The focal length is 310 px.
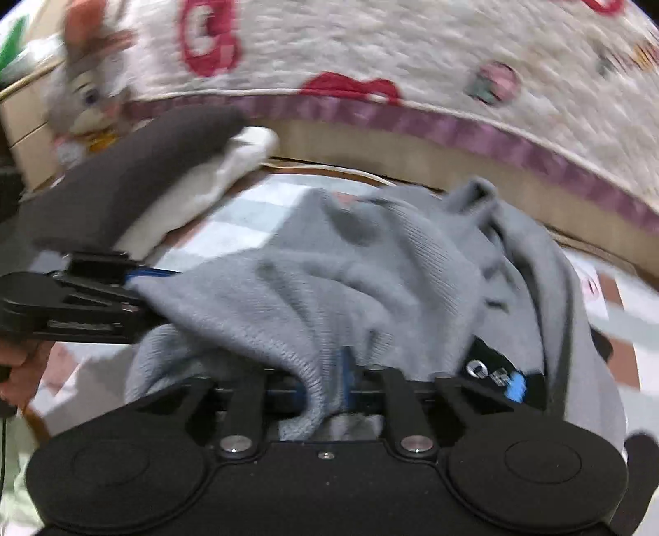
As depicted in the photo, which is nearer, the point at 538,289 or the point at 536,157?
the point at 538,289

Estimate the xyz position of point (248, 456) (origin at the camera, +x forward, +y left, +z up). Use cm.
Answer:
(5.3, 1.6, -3.4)

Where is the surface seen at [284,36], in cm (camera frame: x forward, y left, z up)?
(37.6, 7.1, 41.1)

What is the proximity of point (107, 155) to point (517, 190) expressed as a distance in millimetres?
600

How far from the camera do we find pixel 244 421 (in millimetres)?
64

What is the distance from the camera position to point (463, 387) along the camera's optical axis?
0.08 metres

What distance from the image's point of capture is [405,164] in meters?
0.47

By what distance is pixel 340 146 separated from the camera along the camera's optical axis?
0.49 m

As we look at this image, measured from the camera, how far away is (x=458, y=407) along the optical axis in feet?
0.23

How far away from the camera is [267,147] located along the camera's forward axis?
47.4 cm

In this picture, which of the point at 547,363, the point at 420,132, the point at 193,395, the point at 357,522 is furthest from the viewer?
the point at 420,132

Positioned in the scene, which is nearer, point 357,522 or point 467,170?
point 357,522

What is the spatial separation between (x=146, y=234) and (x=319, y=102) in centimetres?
33.5

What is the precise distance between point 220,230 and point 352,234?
0.21 m

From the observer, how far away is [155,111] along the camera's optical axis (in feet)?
1.89

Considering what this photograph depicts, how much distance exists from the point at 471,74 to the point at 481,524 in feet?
1.52

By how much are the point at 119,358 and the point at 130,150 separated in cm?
25.9

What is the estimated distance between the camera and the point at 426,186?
0.48 metres

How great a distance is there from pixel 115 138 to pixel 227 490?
70.1 centimetres

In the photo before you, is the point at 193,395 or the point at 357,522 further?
the point at 193,395

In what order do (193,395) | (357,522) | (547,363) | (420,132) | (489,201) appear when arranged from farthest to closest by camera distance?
(420,132), (489,201), (547,363), (193,395), (357,522)

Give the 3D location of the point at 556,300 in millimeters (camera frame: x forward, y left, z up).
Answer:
(234, -219, -13)

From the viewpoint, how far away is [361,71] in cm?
37.4
